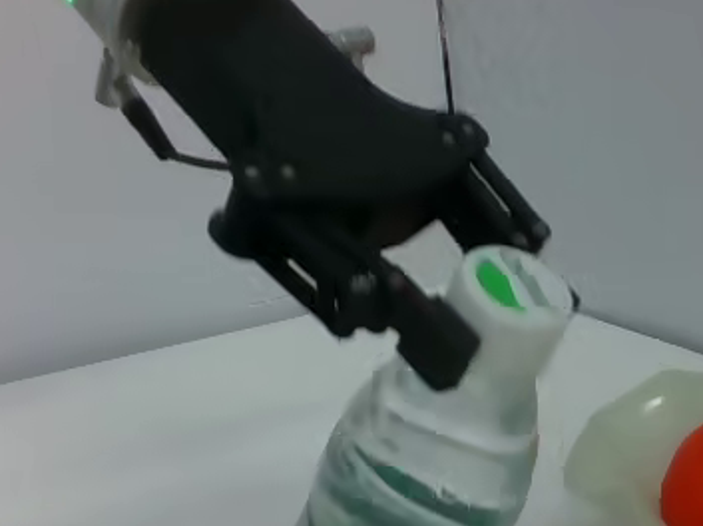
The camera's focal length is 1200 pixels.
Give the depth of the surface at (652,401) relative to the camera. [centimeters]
51.2 cm

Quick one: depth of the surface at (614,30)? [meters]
0.754 m

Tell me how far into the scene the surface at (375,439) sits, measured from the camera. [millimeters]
338 mm

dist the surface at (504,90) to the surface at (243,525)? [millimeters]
434 mm

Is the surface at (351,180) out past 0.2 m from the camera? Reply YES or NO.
YES

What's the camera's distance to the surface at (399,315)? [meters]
0.318 m

